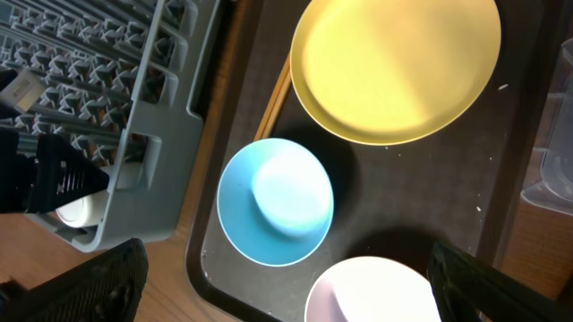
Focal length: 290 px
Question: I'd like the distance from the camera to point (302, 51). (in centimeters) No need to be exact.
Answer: approx. 31 centimeters

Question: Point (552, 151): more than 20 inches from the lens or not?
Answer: no

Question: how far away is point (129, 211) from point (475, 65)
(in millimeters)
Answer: approx. 362 millimeters

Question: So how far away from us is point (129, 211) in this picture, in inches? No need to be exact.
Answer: approx. 12 inches

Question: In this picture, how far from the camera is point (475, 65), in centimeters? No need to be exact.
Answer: approx. 25 centimeters

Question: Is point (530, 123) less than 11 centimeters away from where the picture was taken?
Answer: no

